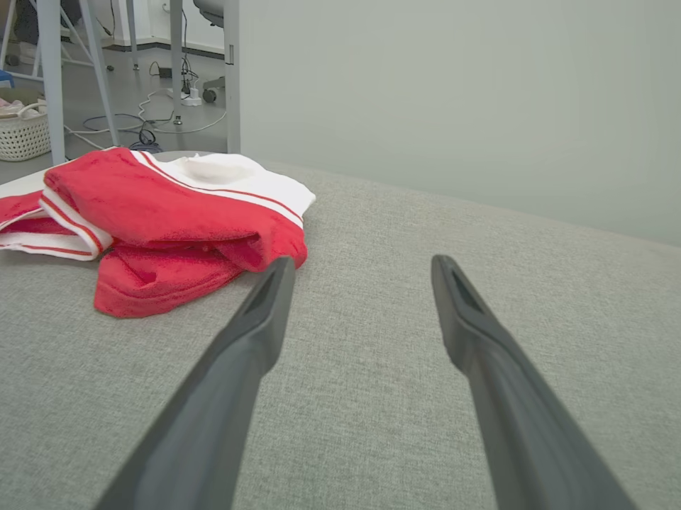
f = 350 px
From the viewpoint of this photo, the laundry basket at (1,127) is 979 mm away.
The range offset of the point at (150,81) beyond the point at (81,350) is 1820 mm.
The garment at (157,227) and the laundry basket at (1,127) are 1208 mm apart.
In camera coordinates, the garment at (157,227) has a depth of 227 mm.
Along the camera's viewing axis, the point at (211,184) is 295 mm out.
Taking depth into account, the point at (150,81) and the point at (539,299) are 2426 mm apart.
The depth offset of the point at (111,52) relative to the point at (91,230) is 2158 mm.
